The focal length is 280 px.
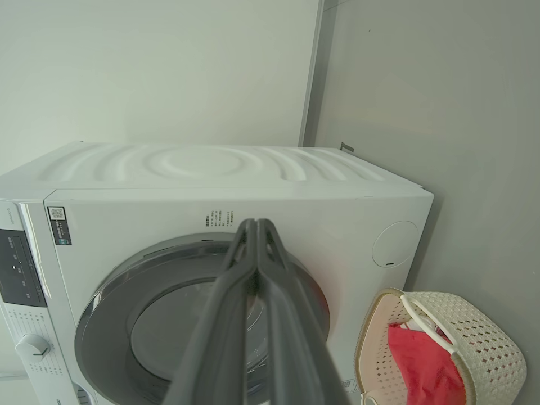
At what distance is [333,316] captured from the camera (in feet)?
1.834

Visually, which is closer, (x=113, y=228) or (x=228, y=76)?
(x=113, y=228)

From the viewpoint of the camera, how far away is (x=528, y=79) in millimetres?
406

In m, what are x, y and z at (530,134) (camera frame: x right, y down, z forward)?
(0.363, -0.095, 0.404)

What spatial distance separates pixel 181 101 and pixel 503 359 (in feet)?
3.324

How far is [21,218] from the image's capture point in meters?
0.404

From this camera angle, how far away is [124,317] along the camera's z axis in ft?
1.462

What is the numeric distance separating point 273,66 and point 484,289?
0.848 m

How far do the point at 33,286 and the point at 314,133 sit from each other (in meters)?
0.971

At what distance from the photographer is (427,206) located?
513 mm

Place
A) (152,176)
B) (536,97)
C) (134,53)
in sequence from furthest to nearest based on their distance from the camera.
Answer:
1. (134,53)
2. (152,176)
3. (536,97)

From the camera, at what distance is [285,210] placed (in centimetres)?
46.3

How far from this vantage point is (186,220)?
443 millimetres

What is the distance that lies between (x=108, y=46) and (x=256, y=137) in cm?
54.8

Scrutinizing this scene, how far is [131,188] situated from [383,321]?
527 mm

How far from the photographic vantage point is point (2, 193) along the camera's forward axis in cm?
41.2

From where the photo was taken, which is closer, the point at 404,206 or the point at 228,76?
the point at 404,206

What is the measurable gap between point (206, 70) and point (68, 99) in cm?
45.7

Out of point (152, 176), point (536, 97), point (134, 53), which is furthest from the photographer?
point (134, 53)

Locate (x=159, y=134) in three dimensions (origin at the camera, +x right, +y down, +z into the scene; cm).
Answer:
(-39.2, -24.2, 95.7)

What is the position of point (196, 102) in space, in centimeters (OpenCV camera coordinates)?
(-25.5, -34.3, 94.7)

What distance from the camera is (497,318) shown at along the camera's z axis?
1.479 feet

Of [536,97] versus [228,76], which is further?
[228,76]
